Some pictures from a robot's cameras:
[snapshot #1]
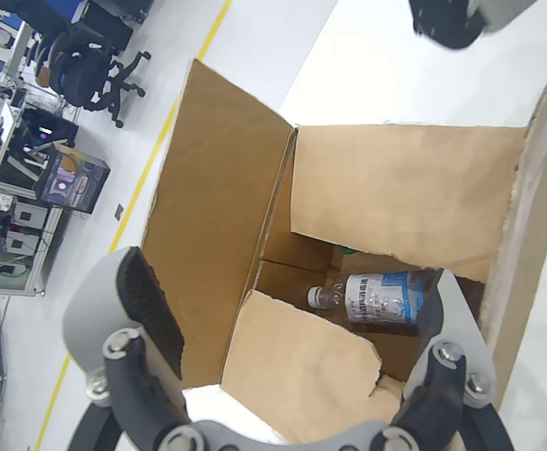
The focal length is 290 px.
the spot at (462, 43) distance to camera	15.0 centimeters.
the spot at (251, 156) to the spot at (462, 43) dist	19.5 centimeters.
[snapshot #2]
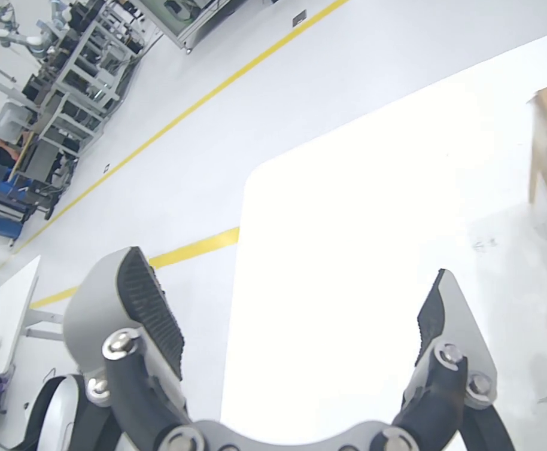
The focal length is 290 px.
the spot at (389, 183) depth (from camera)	42.4 centimeters.
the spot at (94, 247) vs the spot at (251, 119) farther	The spot at (94, 247).
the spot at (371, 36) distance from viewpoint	154.7 centimeters.
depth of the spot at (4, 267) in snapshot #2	511.4 centimeters.
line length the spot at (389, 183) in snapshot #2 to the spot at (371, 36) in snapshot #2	149.8 centimeters.
